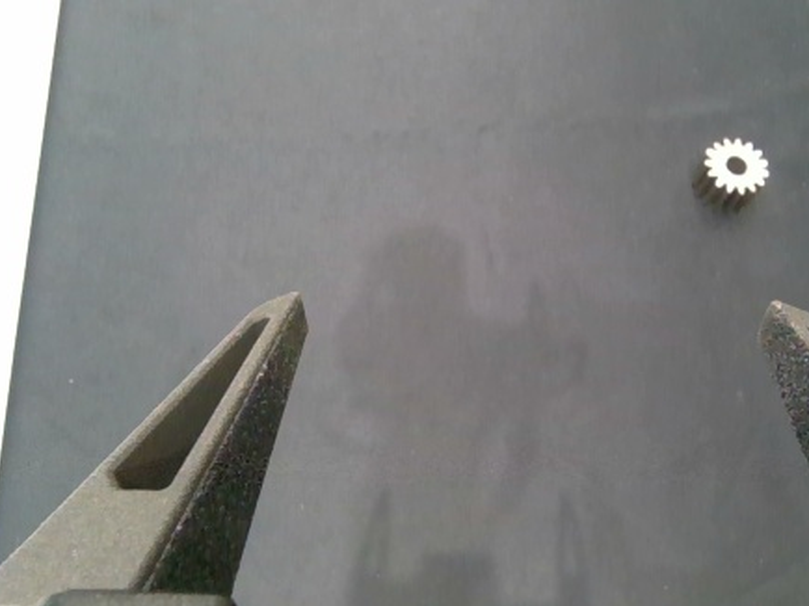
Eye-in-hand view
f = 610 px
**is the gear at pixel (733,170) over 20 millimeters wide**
yep

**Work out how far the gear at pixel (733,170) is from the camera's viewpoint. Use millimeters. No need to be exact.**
408 millimeters

